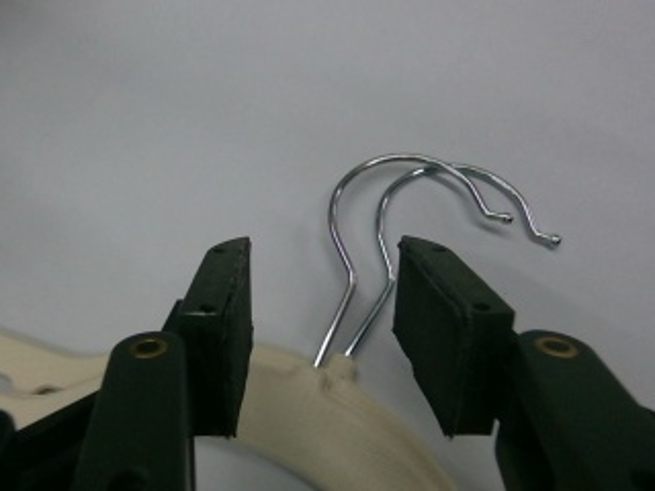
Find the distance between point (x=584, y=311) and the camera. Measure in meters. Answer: 0.126
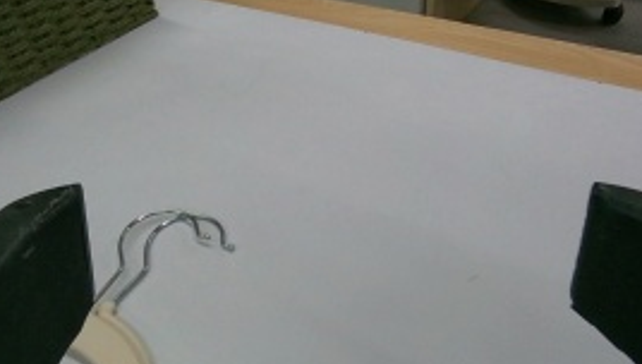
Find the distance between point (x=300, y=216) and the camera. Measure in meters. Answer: 0.314
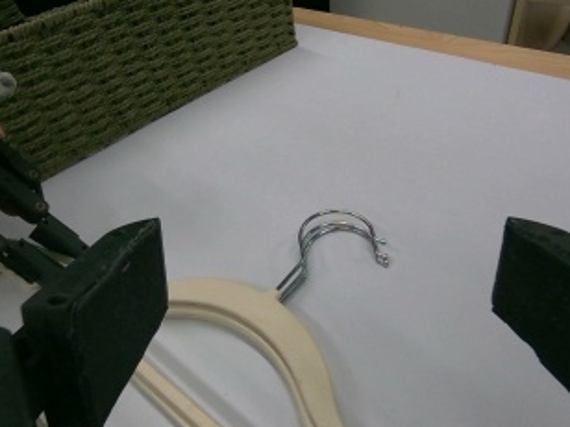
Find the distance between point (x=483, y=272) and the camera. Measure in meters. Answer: 0.227
